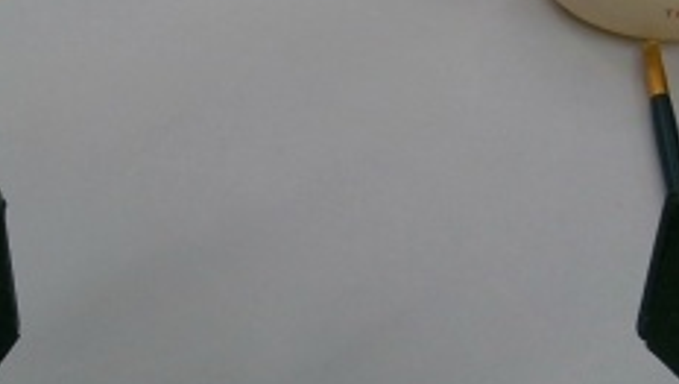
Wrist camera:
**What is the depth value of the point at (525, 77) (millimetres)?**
299 mm

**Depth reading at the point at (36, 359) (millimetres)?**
201 mm

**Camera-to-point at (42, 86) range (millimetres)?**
286 mm

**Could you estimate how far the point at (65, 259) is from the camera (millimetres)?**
226 mm

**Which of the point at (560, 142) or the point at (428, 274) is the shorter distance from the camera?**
the point at (428, 274)

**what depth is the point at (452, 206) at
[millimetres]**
250 mm

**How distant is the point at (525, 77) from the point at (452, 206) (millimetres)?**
86 mm

